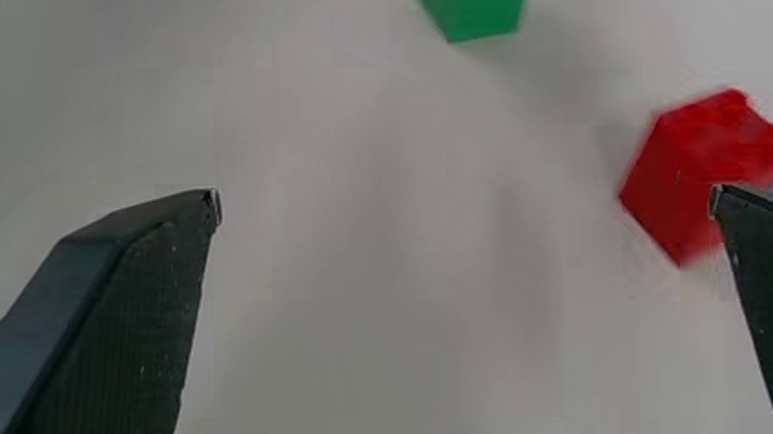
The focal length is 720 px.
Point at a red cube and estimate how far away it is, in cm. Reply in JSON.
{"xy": [711, 141], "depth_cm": 20.0}
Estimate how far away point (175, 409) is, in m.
0.085
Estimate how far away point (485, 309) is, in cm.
19.9
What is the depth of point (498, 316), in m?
0.197
